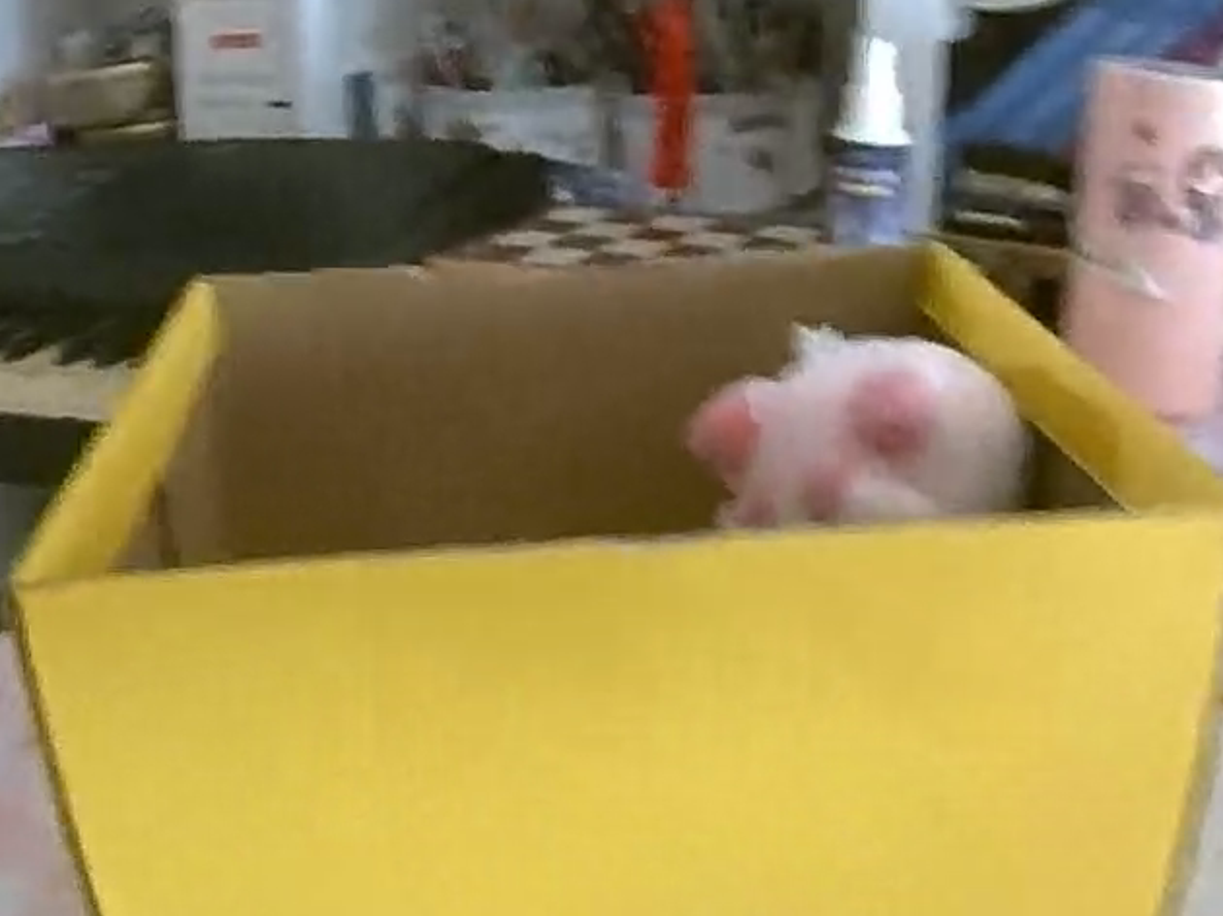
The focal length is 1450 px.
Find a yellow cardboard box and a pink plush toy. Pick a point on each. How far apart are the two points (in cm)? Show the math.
Yellow cardboard box: pixel (620, 755), depth: about 26.6 cm
Pink plush toy: pixel (872, 435), depth: about 32.9 cm
Gap across the image: about 8.8 cm
Depth gap = 32.9 - 26.6 = 6.3 cm
Distance = sqrt(gap across the image^2 + depth gap^2) = sqrt(8.8^2 + 6.3^2) = 10.8 cm
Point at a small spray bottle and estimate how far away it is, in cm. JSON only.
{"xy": [872, 144], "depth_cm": 60.9}
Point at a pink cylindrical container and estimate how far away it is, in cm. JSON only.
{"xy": [1173, 231], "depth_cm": 59.4}
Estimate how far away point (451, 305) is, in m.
0.420
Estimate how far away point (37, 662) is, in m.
0.237
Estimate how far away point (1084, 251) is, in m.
0.627
